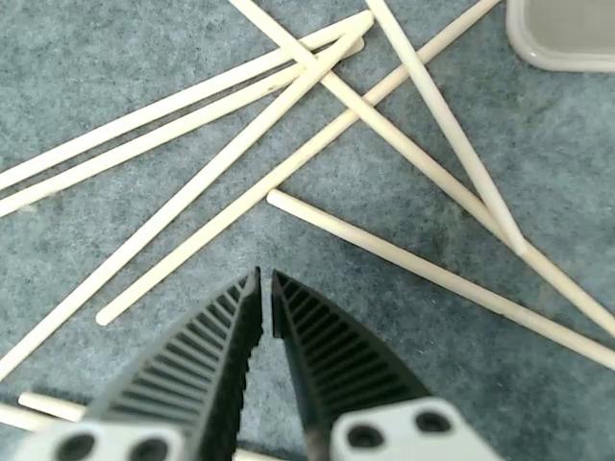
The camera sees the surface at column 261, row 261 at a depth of 16.0 cm.
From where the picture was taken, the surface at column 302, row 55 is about 16.0 cm away.
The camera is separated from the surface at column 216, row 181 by 16.4 cm.
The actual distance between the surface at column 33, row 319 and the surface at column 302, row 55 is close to 14.0 cm.
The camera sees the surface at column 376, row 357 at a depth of 9.2 cm.
